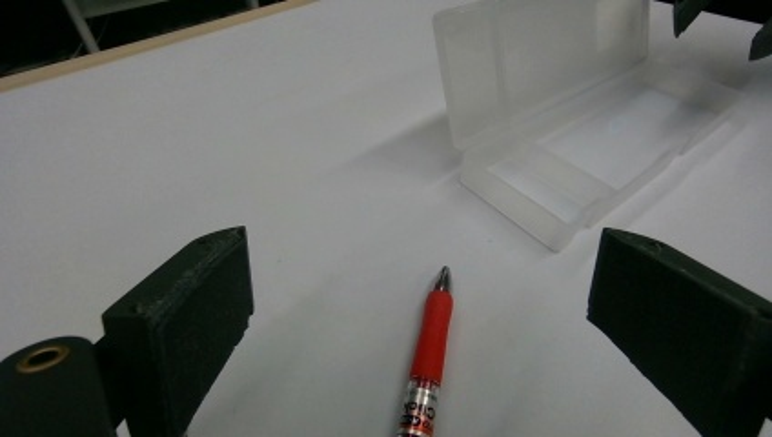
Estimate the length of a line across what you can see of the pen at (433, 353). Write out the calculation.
Physical size ≈ 1.1 cm
Endpoints: (415, 350), (444, 355)
Size in pixels = sqrt((444 - 415)^2 + (355 - 350)^2) = 29 px
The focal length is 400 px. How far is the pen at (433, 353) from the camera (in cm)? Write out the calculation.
Distance = focal length * physical size / size in pixels = 400 * 1.1 / 29 = 15.2 cm
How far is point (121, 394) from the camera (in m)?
0.06
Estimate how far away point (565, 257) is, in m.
0.20
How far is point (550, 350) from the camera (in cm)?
16.4
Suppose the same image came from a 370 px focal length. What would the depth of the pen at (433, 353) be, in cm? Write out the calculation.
Distance = focal length * physical size / size in pixels = 370 * 1.1 / 29 = 14.0 cm
